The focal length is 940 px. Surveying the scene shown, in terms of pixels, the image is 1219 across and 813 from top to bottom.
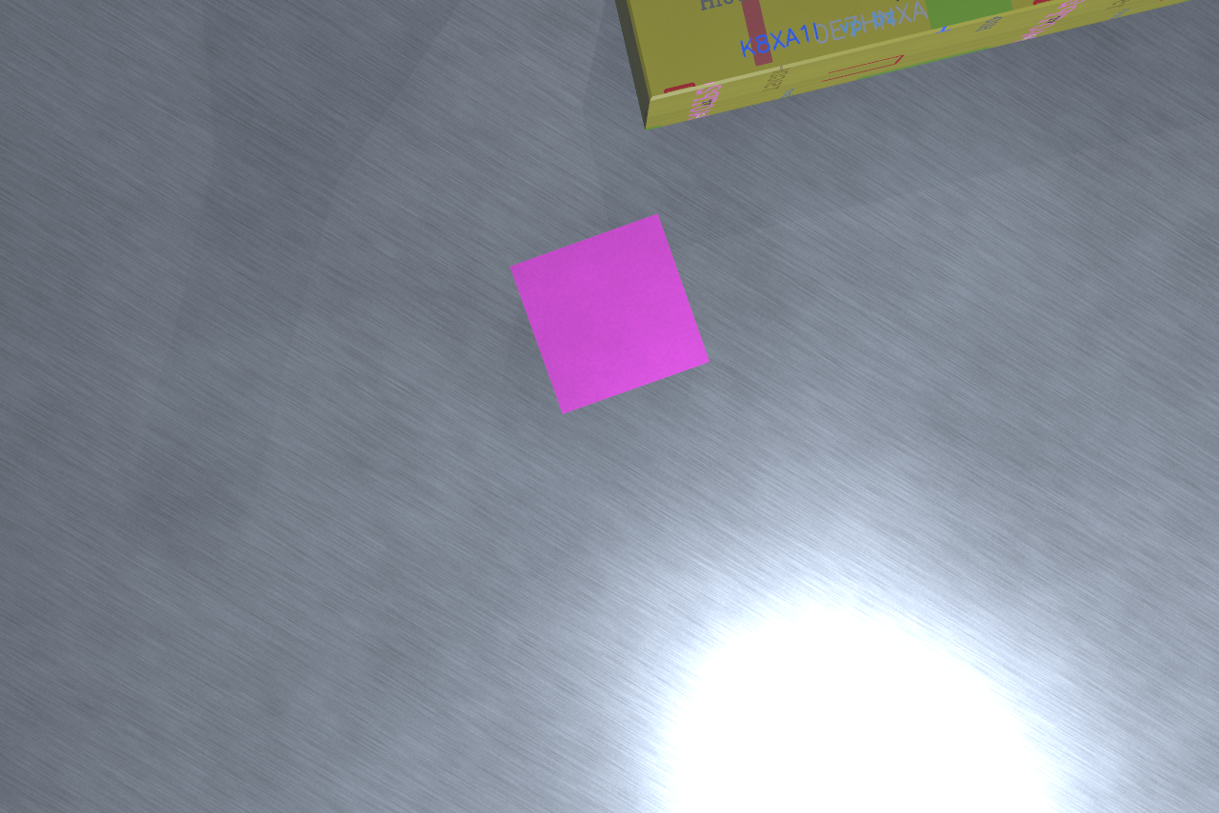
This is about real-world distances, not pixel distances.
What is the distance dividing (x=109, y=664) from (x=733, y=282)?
0.752 ft

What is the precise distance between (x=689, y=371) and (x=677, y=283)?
0.159 feet

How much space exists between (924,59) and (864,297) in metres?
0.07

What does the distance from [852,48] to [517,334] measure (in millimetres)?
126

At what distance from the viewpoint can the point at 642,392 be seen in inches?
11.44

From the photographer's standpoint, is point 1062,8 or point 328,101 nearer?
point 1062,8

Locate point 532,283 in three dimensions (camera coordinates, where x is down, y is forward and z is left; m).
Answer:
(-0.033, 0.248, 0.020)

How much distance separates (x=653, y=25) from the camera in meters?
0.25

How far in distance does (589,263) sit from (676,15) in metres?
0.07

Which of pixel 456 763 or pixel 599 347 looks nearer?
pixel 599 347

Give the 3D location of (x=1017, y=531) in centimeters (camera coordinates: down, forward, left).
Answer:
(3.9, 29.3, -12.8)

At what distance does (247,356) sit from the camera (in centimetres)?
29.0

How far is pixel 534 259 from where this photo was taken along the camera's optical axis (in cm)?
24.8

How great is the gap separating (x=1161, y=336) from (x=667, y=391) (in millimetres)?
154

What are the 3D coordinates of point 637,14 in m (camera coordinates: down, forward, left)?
(-0.106, 0.253, -0.008)

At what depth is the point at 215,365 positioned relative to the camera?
0.29 meters

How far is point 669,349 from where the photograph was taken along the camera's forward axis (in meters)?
0.25

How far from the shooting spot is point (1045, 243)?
0.29 metres

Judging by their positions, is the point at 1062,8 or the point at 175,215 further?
the point at 175,215

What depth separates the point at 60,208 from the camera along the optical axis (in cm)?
28.8

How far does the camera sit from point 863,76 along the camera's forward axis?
0.28 m
